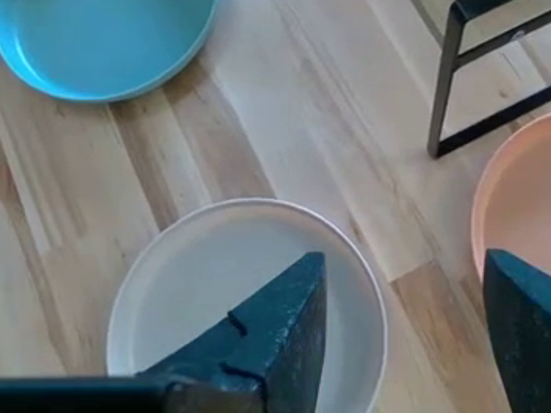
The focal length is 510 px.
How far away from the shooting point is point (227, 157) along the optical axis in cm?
39.7

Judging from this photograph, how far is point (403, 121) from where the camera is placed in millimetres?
375

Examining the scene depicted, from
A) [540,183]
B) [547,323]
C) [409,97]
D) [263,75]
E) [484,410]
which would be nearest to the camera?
[547,323]

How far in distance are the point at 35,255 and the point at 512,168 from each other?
359mm

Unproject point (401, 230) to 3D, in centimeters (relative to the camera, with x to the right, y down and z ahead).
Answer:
(9.1, 1.8, 35.8)

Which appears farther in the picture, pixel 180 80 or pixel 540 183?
pixel 180 80

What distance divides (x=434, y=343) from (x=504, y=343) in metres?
0.267

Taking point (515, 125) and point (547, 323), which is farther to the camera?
point (515, 125)

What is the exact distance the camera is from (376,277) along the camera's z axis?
355 mm

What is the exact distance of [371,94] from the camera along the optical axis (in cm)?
38.5

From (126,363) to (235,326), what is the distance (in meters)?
0.321

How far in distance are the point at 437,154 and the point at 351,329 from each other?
140 millimetres

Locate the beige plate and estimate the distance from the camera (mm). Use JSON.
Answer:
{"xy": [204, 279], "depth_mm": 378}

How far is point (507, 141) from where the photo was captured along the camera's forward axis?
340 mm

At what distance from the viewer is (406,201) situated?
36.2 cm

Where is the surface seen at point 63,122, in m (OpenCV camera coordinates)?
(-0.165, -0.067, 0.431)

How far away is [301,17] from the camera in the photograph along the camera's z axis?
1.351 feet

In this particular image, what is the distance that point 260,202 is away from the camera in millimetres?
372
